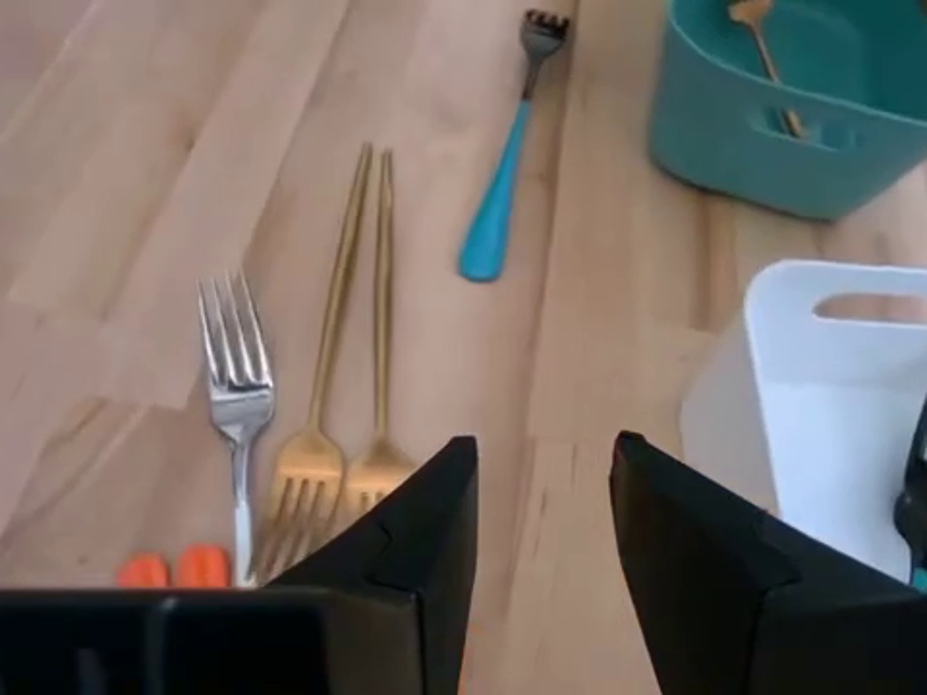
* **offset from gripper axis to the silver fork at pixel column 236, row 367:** left: 0.118 meters, down: 0.042 meters
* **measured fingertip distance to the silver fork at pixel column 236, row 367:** 0.192 meters
